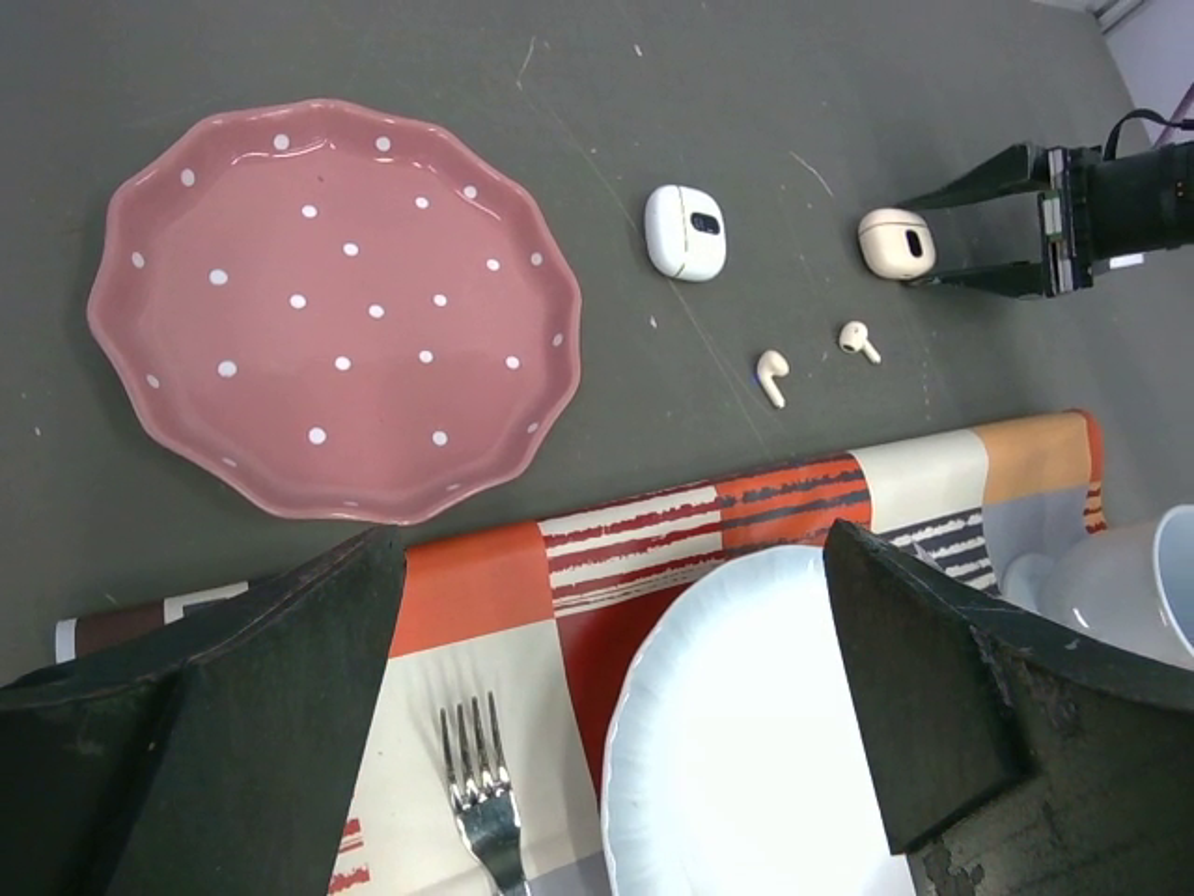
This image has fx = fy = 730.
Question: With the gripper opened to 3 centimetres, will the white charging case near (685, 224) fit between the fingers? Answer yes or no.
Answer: No

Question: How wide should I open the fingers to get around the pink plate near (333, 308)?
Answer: About 19.2 centimetres

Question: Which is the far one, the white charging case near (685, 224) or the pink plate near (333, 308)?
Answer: The white charging case

